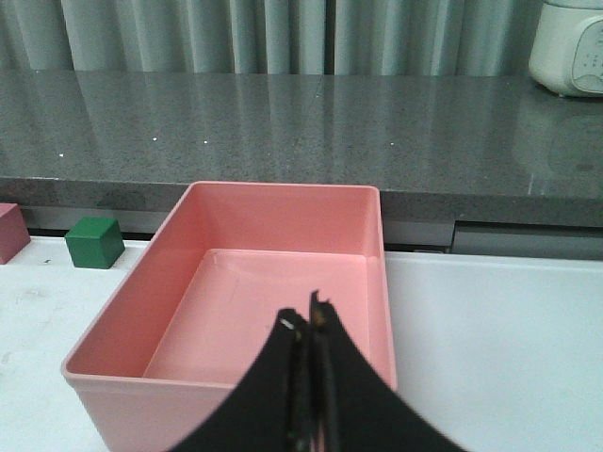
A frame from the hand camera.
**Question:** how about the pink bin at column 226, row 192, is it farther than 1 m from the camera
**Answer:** No.

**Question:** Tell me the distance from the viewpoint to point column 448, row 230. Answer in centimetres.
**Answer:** Around 62.2 cm.

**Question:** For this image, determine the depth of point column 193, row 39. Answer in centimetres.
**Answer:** Around 114.4 cm.

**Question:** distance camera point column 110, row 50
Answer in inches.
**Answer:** Around 47.9 in.

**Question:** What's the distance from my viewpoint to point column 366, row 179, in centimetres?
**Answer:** Around 62.2 cm.

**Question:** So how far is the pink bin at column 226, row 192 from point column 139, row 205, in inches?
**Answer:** Around 5.3 in.

